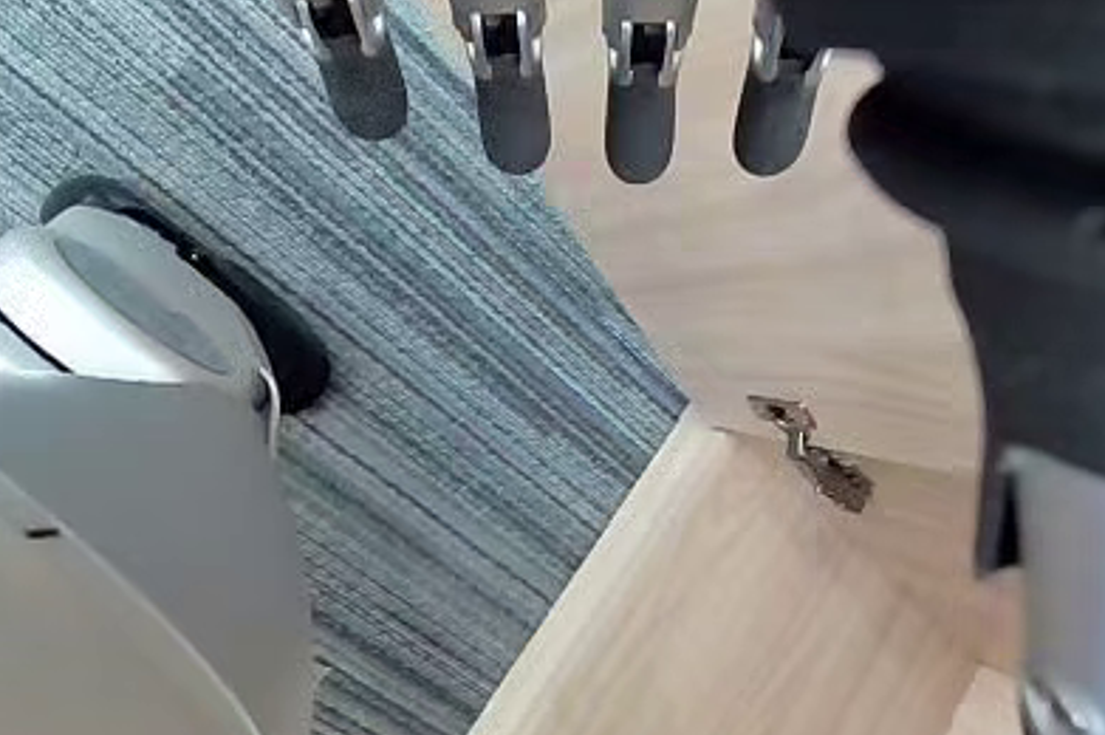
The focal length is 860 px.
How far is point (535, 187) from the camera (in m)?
0.646
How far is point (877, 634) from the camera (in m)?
0.694
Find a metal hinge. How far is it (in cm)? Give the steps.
Location: (837, 479)
Edges: (766, 397), (863, 508)
Apparent span = √((863 - 766)² + (508 - 397)²) = 147 px
Real span ≈ 10.0 cm
Depth = focal length × real span / apparent span = 860 × 10.0 / 147 = 58.5 cm
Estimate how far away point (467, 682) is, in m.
0.626
